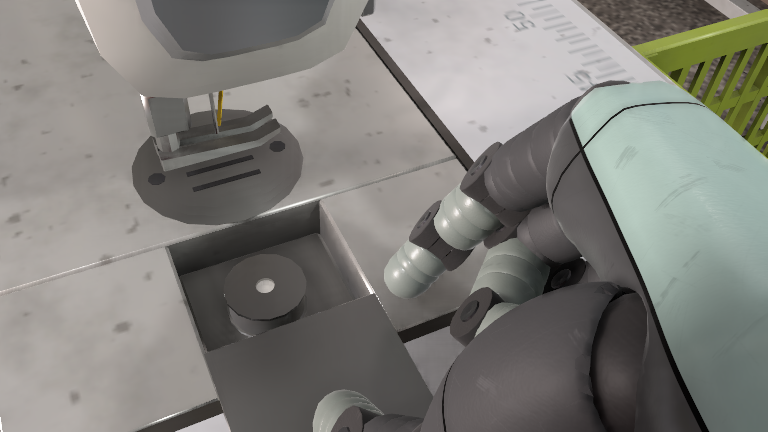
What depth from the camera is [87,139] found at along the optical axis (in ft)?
0.86

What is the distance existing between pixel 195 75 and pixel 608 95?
0.284ft

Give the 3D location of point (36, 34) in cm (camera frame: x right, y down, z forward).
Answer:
(-14.7, -7.7, 30.5)

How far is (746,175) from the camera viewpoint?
0.336 feet

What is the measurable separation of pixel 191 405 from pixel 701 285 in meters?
0.15

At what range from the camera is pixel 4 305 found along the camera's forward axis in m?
0.21

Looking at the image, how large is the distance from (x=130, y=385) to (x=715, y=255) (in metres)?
0.16

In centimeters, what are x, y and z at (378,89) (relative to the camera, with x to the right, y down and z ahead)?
(-0.2, -5.1, 29.0)

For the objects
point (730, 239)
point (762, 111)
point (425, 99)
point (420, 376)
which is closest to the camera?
point (730, 239)

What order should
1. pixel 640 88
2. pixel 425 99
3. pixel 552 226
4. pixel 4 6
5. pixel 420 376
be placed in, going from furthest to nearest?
pixel 4 6 → pixel 425 99 → pixel 420 376 → pixel 552 226 → pixel 640 88

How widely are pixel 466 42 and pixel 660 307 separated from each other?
0.24 m

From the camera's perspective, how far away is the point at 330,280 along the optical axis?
0.24 metres

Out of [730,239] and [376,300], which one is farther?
[376,300]

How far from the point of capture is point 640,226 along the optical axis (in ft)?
0.33

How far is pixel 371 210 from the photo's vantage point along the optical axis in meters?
0.24

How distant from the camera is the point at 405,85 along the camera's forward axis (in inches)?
11.53

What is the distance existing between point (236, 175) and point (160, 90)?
0.10m

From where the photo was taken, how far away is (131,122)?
270 mm

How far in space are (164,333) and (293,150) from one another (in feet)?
0.28

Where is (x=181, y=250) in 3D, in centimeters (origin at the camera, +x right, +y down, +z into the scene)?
(-6.6, 1.1, 23.6)

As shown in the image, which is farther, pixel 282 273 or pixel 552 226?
pixel 282 273

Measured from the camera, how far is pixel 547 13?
0.34 meters

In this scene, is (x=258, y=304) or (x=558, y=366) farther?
(x=258, y=304)
